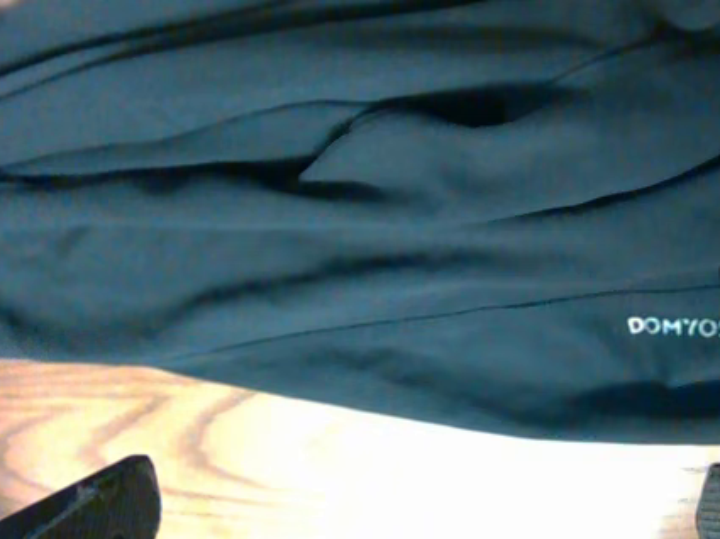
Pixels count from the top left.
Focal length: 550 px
In end-effector terms, how much left/right and up/down until the tool tip points at the dark fabric located at (383, 205) (inches)? 0.8 in left, 0.3 in up
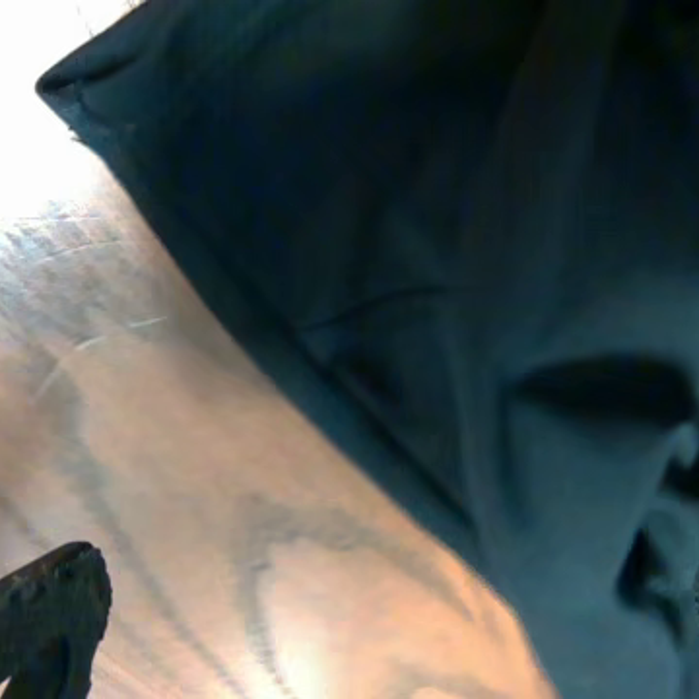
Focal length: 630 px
In end-effector terms, how much left/right and up/down until the tool tip points at the dark fabric located at (492, 200) (inches)? 0.8 in right, 1.5 in up
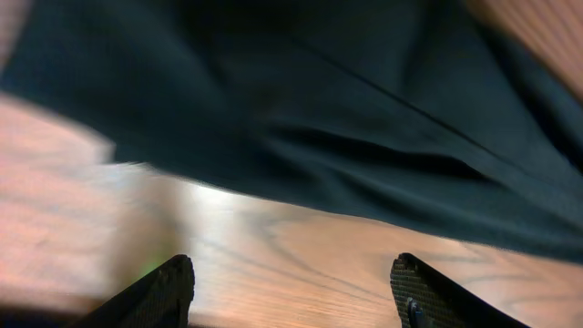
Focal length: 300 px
In end-effector terms, how much left/right and up/down until the tool tip points at the dark fabric located at (352, 107) (inches)? 1.2 in right, 1.3 in up
